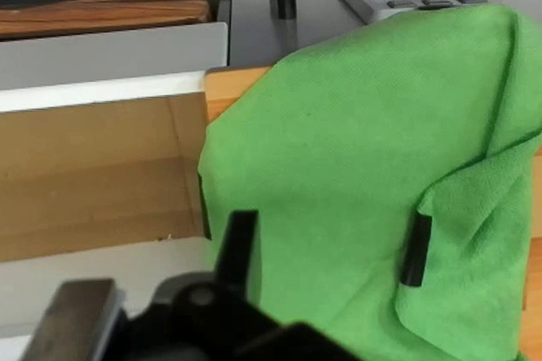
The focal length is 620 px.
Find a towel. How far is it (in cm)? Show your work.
Location: (382, 134)
Edge pixels: (201, 159), (530, 201)
Size in pixels = sqrt((530 - 201)^2 + (201 - 159)^2) = 332 px
True size ≈ 20.8 cm
Distance = focal length * true size / size in pixels = 620 * 20.8 / 332 = 38.8 cm
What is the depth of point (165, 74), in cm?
39.3
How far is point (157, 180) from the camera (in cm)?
49.4
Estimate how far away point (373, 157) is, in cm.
38.6
